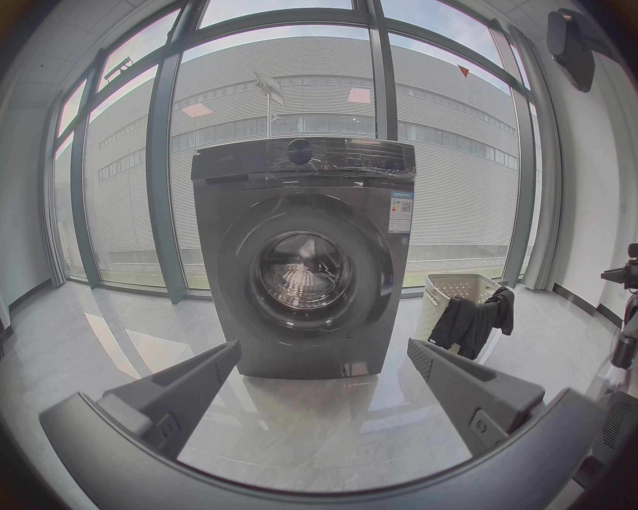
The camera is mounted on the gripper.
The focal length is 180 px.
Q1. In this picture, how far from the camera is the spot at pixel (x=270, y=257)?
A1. About 19.1 inches

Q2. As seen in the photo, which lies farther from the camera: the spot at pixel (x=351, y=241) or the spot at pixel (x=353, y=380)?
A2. The spot at pixel (x=353, y=380)

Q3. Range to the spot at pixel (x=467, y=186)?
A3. About 39.8 inches

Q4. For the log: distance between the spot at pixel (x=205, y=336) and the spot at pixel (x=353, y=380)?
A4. About 31.3 inches

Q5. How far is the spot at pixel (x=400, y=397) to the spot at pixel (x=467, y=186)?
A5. About 55.0 inches

